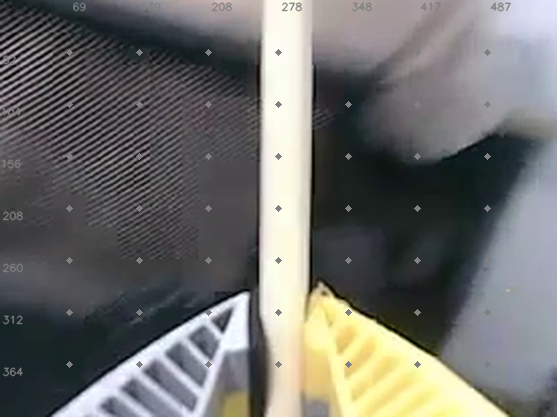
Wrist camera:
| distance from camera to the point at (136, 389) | 110 millimeters |
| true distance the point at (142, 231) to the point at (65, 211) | 56 millimeters |
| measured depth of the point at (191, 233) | 668 millimeters |
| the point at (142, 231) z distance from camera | 667 millimeters |
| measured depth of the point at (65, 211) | 663 millimeters |
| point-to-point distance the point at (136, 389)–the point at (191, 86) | 512 millimeters |
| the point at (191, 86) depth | 609 millimeters |
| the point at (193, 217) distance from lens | 661 millimeters |
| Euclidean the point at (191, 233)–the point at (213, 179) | 48 millimeters |
